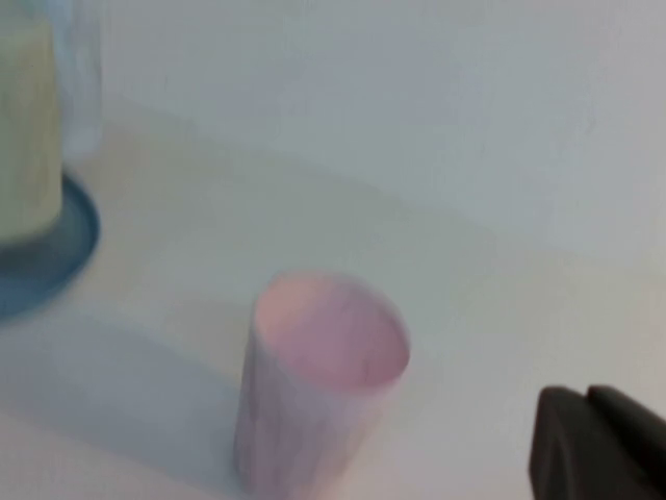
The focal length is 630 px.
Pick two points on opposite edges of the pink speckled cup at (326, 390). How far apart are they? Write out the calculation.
Physical size ≈ 6.7 cm
Opposite edges: (242, 379), (383, 399)
Apparent size = √((383 - 242)² + (399 - 379)²) = 142 px
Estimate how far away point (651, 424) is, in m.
0.099
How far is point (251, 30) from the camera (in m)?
0.552
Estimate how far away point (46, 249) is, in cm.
41.4
